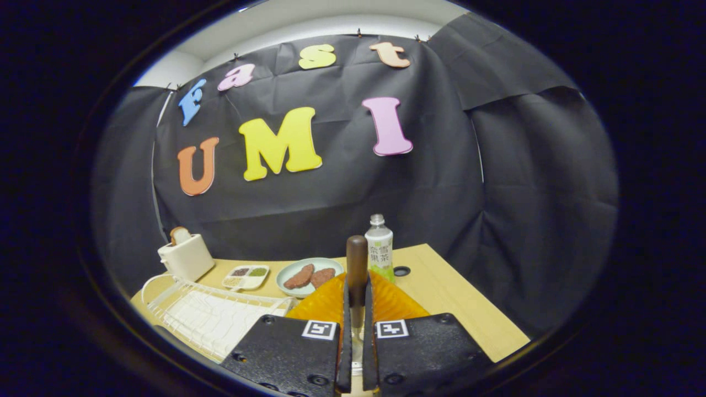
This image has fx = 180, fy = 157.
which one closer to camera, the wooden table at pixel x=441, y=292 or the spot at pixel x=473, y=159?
the wooden table at pixel x=441, y=292
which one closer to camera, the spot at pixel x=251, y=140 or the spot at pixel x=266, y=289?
the spot at pixel x=266, y=289
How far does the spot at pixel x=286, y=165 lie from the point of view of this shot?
643 millimeters
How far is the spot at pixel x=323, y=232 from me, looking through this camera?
684 millimeters
